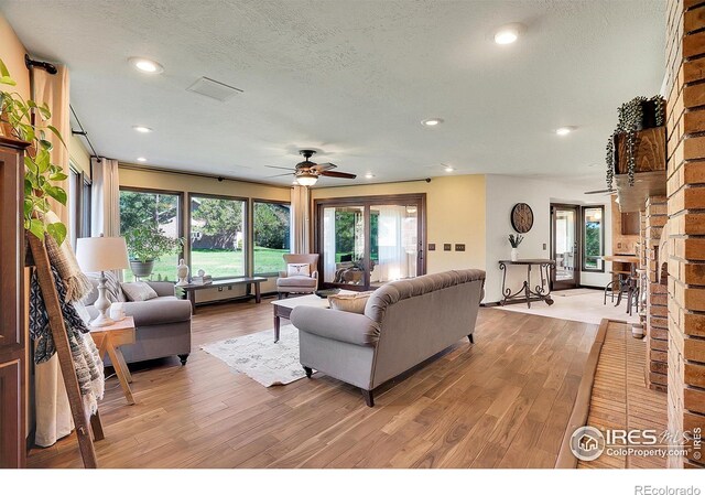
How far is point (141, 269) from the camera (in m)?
5.262
